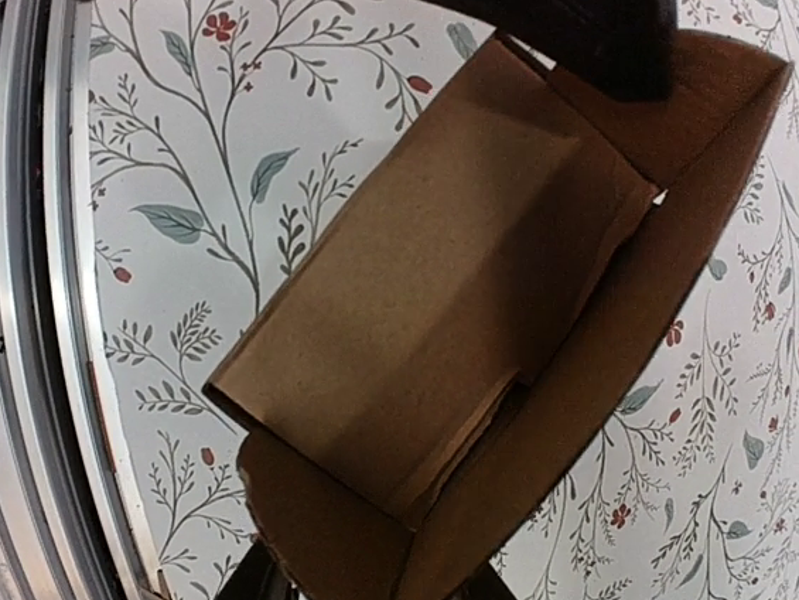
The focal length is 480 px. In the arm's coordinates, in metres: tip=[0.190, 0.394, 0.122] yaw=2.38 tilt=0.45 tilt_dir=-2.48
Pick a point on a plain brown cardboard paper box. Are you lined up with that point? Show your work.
Plain brown cardboard paper box: at (376, 575)
Going straight down, the gripper lands at: (361, 539)
Error right in the picture ~ 0.002 m
Error up in the picture ~ -0.005 m
Picture right, in the arm's axes = (cos(yaw), sin(yaw)) = (cos(2.38), sin(2.38)) = (-0.724, 0.690)
Picture up, in the arm's axes = (-sin(yaw), cos(yaw)) = (-0.690, -0.724)
Move = error right * picture right + error up * picture up = 0.002 * (-0.724, 0.690) + (-0.005) * (-0.690, -0.724) = (0.002, 0.005) m
Goal = tip + move = (0.190, 0.394) + (0.002, 0.005) = (0.192, 0.399) m
Length of the move = sqrt(0.002**2 + 0.005**2) = 0.005 m
Lined up (within 0.02 m)? 0.005 < 0.02, so yes
